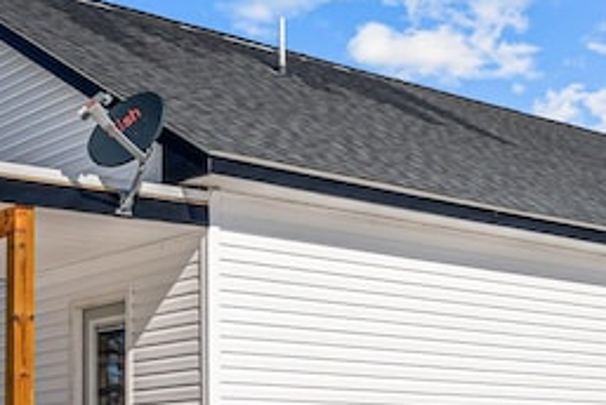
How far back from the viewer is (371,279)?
1072cm

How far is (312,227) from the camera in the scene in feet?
34.0

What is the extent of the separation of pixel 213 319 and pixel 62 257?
195 centimetres

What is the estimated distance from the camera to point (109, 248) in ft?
34.5

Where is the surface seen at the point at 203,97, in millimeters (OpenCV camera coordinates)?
(-830, -876, 11440)

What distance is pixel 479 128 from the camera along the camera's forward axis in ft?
50.2

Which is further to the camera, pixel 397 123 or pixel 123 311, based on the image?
pixel 397 123

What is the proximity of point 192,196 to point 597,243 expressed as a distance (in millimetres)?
4534

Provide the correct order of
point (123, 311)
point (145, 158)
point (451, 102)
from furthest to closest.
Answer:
point (451, 102)
point (123, 311)
point (145, 158)

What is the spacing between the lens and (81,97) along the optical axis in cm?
1121

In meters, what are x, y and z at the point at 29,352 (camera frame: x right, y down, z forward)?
(-1.74, 0.95, 8.58)

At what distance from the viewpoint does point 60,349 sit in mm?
11405

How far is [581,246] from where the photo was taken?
12.4m

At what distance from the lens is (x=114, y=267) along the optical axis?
35.1ft

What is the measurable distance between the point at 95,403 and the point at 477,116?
6897 millimetres

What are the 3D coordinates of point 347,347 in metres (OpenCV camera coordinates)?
(0.35, 1.13, 10.45)

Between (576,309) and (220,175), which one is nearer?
(220,175)

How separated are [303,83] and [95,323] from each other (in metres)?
3.89

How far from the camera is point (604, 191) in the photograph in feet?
47.0

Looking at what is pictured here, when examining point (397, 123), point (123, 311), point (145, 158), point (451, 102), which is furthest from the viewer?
point (451, 102)

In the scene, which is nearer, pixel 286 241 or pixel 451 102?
pixel 286 241

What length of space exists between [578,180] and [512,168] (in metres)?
1.24

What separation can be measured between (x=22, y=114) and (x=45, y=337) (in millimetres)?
2021
